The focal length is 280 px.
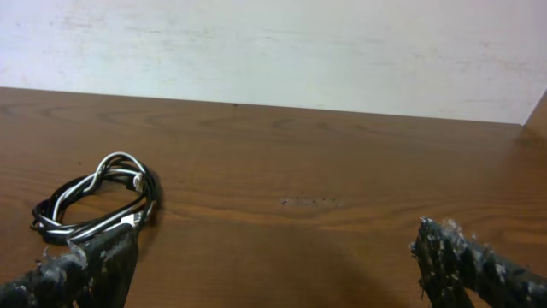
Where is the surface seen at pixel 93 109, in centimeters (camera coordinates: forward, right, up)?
(54.7, -35.2, 8.7)

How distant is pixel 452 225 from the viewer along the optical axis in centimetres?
33.9

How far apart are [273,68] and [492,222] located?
44.2cm

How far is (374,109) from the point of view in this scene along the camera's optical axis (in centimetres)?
61.4

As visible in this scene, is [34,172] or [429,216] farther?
[34,172]

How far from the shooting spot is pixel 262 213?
338mm

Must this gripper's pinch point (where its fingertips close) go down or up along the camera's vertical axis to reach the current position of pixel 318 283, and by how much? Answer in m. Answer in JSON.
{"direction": "down", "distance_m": 0.090}

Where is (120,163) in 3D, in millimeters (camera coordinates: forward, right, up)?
(356, -193, -14)

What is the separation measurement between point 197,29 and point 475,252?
1.877 feet

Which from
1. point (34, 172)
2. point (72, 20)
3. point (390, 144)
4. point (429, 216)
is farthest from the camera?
point (72, 20)

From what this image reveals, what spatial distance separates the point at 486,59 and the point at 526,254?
1.365ft

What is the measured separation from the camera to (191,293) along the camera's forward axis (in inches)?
9.79

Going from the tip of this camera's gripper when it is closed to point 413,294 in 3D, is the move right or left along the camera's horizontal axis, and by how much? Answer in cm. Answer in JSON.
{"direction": "right", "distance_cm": 13.4}

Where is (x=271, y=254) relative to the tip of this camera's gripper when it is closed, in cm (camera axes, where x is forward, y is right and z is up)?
(19.3, 0.1, -7.1)

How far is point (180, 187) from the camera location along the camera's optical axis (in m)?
0.367

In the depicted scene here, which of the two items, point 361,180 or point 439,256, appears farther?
point 361,180

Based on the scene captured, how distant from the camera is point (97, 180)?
335 mm

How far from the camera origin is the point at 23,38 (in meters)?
0.556

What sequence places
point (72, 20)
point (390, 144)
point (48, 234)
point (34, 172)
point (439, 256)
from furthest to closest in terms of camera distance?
1. point (72, 20)
2. point (390, 144)
3. point (34, 172)
4. point (48, 234)
5. point (439, 256)

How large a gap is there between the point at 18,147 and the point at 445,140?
0.731 metres

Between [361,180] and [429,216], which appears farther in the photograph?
[361,180]

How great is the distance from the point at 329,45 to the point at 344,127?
0.163 meters

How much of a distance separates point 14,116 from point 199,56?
35.3cm

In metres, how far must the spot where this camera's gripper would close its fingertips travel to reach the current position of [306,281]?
0.194

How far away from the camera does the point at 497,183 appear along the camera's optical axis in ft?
1.376

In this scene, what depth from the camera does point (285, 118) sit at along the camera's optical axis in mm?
565

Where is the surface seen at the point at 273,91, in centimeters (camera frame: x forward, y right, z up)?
(59.9, 0.5, 13.1)
